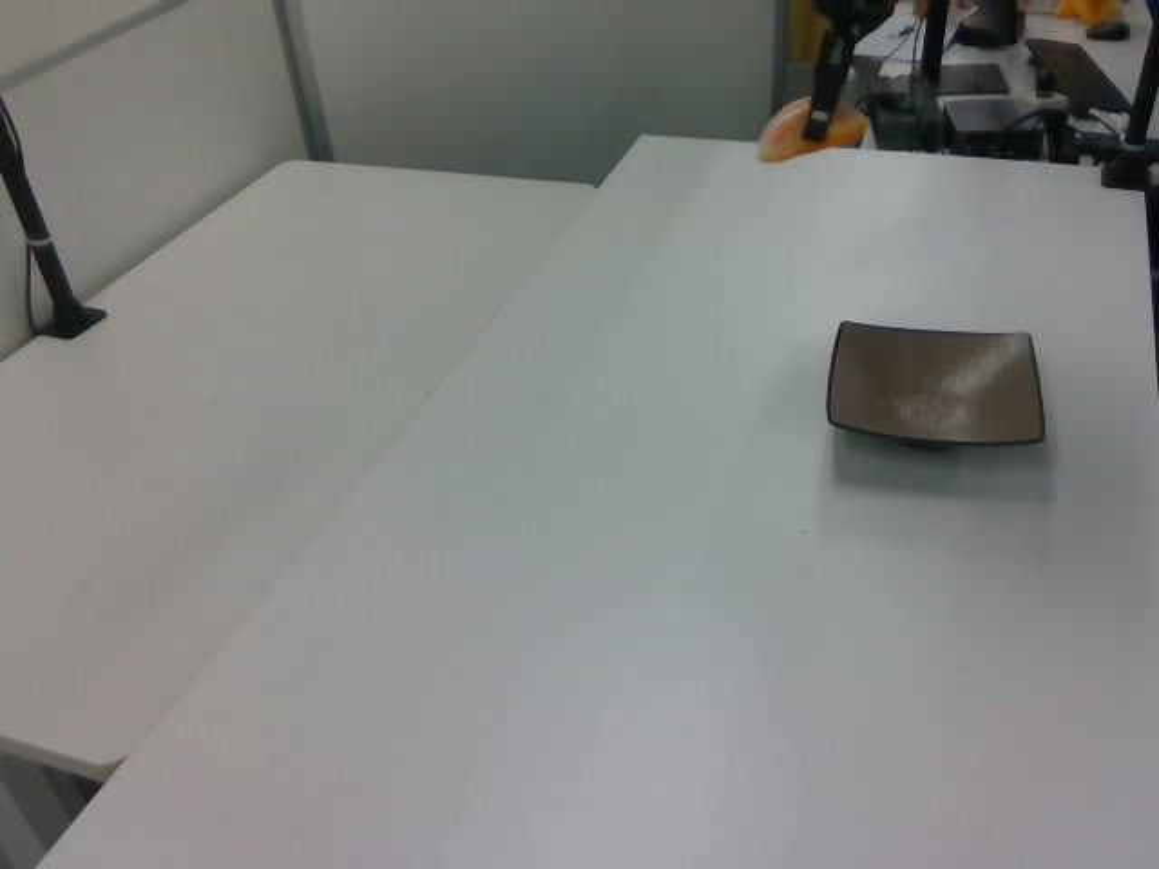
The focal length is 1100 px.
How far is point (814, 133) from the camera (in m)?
1.182
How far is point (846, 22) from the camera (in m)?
1.103
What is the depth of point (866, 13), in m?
1.098
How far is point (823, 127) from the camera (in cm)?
117.6
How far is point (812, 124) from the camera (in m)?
1.177
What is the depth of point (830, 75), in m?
1.111
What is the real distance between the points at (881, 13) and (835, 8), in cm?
4.7
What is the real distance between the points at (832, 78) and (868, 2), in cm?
7.8
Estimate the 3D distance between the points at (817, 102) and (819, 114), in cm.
2.9
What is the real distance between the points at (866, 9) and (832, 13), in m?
0.033
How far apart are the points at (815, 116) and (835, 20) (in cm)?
10.2
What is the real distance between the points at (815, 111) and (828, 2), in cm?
11.1
